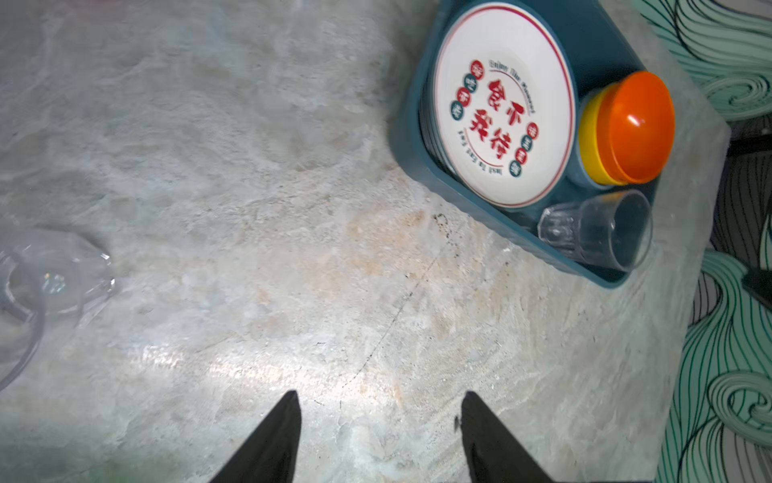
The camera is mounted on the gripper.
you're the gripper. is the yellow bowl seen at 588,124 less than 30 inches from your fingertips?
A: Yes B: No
A
